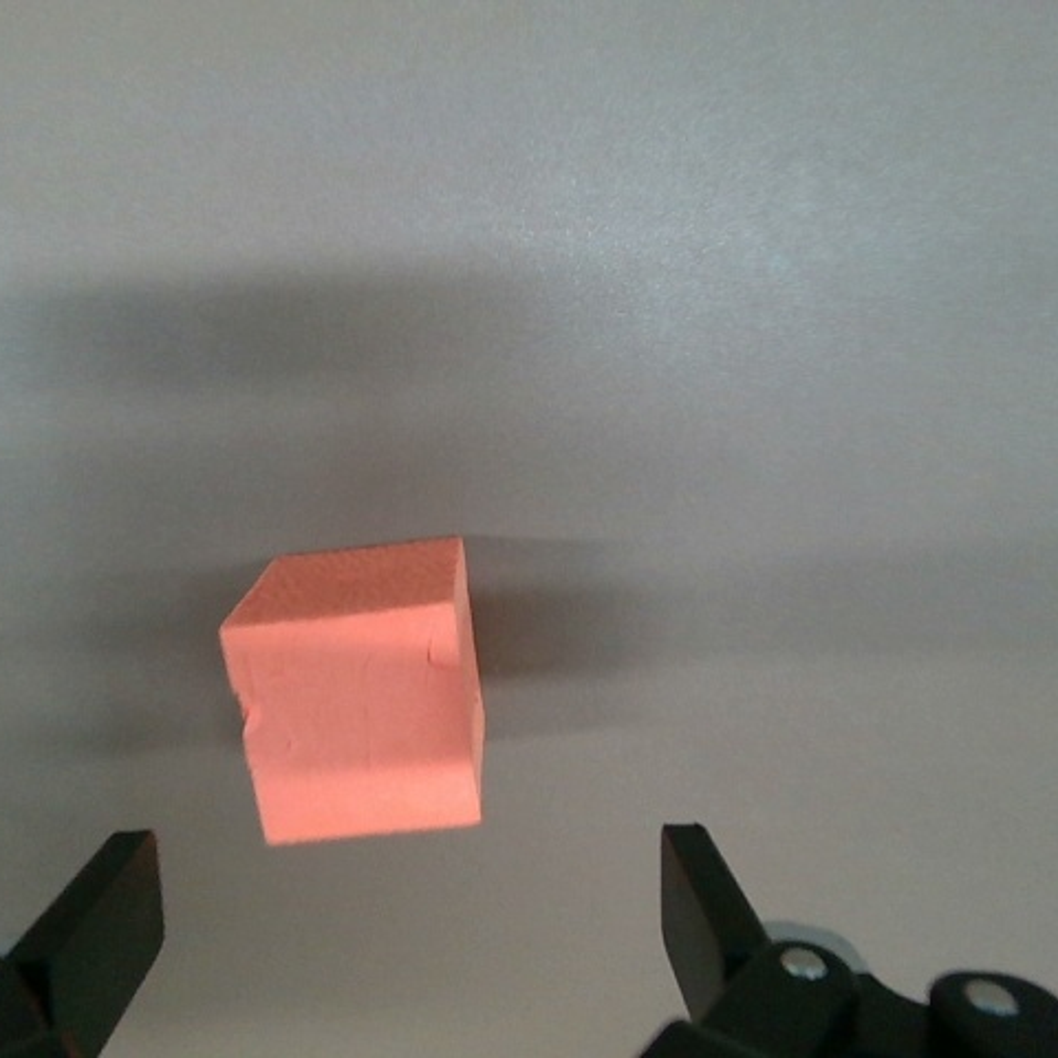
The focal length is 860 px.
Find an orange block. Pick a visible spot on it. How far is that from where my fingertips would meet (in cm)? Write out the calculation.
Where the fingertips would meet: pixel (412, 843), depth: about 16.4 cm
Orange block: pixel (347, 644), depth: about 21.3 cm
Forward = object depth - fingertip depth = 21.3 - 16.4 = 4.9 cm
Right of the fingertips: about -1.9 cm
Down from the fingertips: about -3.2 cm
Straight-line distance = sqrt(forward^2 + right^2 + down^2) = sqrt(4.9^2 + (-1.9)^2 + (-3.2)^2) = 6.2 cm
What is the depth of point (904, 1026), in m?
0.10
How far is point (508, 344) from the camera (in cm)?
25.5
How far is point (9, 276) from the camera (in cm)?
25.3
